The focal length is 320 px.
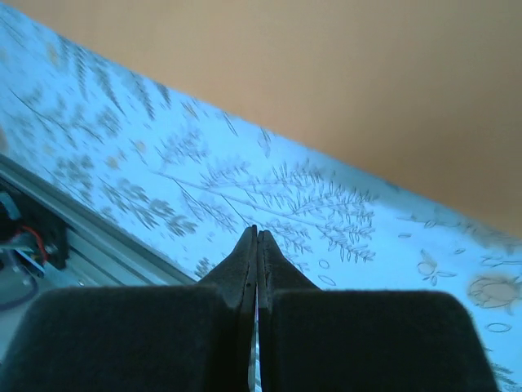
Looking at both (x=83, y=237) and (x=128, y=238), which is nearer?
(x=128, y=238)

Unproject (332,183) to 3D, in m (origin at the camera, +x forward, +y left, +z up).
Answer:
(0.173, -0.037, 0.006)

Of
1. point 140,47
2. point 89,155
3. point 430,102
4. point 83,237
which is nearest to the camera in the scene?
point 430,102

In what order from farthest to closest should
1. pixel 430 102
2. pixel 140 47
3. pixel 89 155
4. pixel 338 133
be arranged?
pixel 89 155 > pixel 140 47 > pixel 338 133 > pixel 430 102

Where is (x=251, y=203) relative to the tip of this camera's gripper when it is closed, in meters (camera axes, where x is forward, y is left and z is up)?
(0.055, 0.005, 0.014)

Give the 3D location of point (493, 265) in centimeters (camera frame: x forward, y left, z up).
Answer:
(14.7, -10.7, -3.2)

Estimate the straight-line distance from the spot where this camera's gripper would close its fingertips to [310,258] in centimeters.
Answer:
6.1

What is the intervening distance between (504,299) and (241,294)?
0.471 feet

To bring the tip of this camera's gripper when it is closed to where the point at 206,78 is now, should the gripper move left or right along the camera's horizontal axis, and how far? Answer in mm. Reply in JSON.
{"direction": "left", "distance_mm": 31}

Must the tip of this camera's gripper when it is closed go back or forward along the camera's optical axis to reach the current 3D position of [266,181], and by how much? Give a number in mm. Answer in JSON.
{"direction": "forward", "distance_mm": 44}

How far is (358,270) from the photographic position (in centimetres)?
18.3

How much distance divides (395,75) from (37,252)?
422 millimetres

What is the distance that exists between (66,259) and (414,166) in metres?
0.37

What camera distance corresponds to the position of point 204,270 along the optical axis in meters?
0.25

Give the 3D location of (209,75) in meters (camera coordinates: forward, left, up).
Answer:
(0.186, 0.031, 0.069)

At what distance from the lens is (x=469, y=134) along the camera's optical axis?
13.3 centimetres

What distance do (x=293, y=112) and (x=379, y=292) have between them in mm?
144

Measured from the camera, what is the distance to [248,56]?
0.554 feet

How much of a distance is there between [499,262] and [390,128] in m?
0.08

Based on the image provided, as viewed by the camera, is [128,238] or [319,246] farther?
[128,238]

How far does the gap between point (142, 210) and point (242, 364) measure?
0.731 feet

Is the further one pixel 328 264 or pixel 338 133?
pixel 328 264

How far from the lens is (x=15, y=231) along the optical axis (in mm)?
360

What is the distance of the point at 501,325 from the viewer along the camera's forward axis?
155 millimetres

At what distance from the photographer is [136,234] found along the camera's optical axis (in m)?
0.28

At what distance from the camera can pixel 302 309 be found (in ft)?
0.11

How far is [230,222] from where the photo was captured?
220 millimetres
